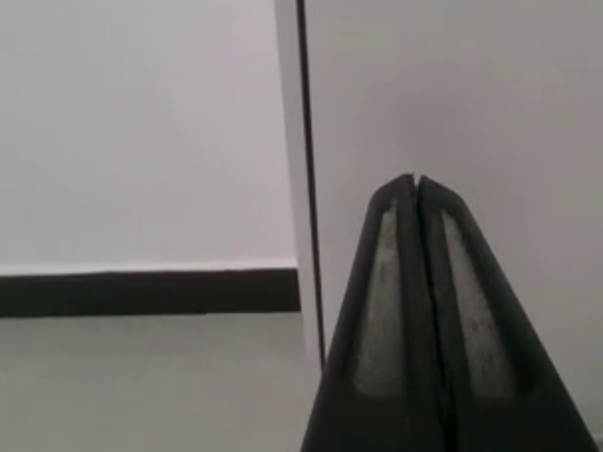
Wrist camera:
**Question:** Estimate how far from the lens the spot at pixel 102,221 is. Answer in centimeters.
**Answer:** It's about 72 centimeters away.

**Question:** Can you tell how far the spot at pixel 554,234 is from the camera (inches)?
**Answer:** The camera is 14 inches from the spot at pixel 554,234.

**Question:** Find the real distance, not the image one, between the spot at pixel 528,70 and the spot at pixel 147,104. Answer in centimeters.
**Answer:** Estimated: 42 centimeters.

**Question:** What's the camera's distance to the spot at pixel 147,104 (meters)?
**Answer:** Close to 0.62 meters.

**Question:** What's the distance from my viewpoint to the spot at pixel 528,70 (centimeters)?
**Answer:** Close to 29 centimeters.

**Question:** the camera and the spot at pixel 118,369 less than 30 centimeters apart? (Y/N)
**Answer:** N

